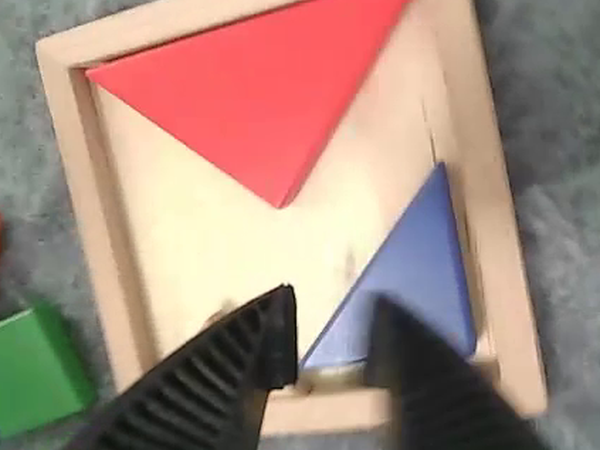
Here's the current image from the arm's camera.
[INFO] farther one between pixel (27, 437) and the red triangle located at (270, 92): Pixel (27, 437).
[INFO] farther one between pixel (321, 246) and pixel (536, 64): Pixel (321, 246).
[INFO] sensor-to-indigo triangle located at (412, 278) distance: 16.8 cm.
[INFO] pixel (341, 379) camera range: 18.3 cm.
